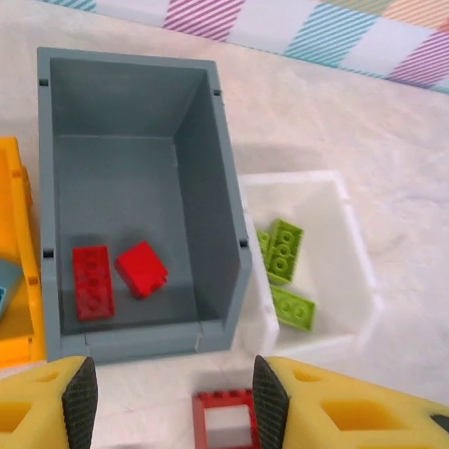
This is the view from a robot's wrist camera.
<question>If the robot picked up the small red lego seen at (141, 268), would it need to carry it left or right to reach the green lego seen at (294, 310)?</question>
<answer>Right</answer>
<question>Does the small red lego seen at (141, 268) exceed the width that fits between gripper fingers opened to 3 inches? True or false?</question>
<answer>False</answer>
